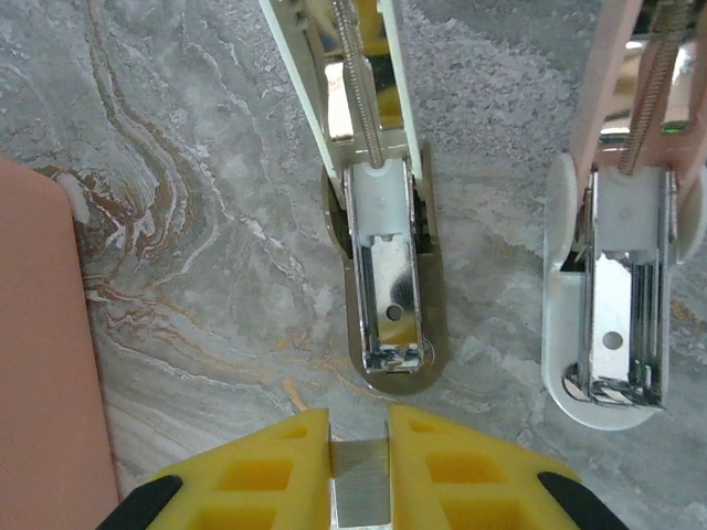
Question: Between pixel (582,264) and pixel (654,75), which is nearer the lens?
A: pixel (582,264) B: pixel (654,75)
Answer: B

Question: Next, the distance between pixel (653,108) and pixel (582,264).
A: 6cm B: 4cm
Answer: B

Question: Looking at this photo, what's the depth of pixel (102,224)?
A: 6cm B: 25cm C: 9cm D: 15cm
Answer: D

Question: Estimate depth: pixel (274,298).
A: 7cm B: 13cm
Answer: B

Question: Range to pixel (238,231)?
A: 14cm B: 9cm C: 6cm D: 22cm
Answer: A

Question: Between pixel (173,371) and pixel (653,108), which is at greater depth?
A: pixel (653,108) B: pixel (173,371)
Answer: B

Question: How far is pixel (102,224) away from pixel (274,298)?
A: 3cm B: 7cm
Answer: B

